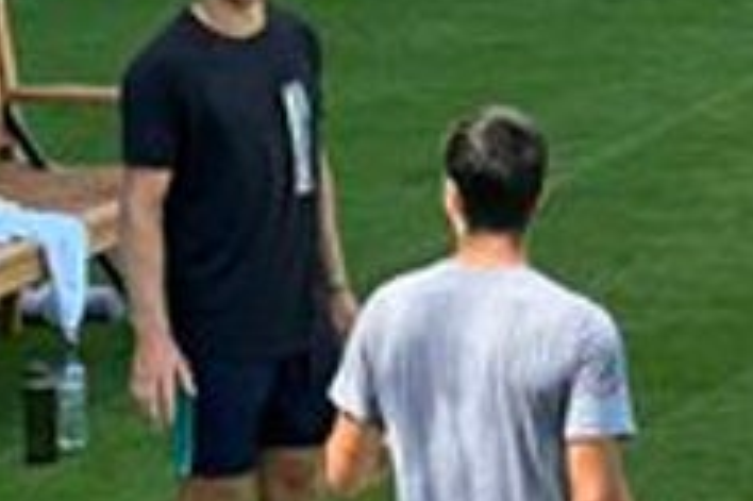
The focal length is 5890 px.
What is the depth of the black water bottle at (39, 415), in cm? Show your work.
Opposite edges: (37, 365), (42, 465)
Real size ≈ 31.7 cm
Size in pixels = sqrt((42 - 37)^2 + (465 - 365)^2) = 100 px
Distance = focal length * real size / size in pixels = 5890 * 31.7 / 100 = 1867.1 cm
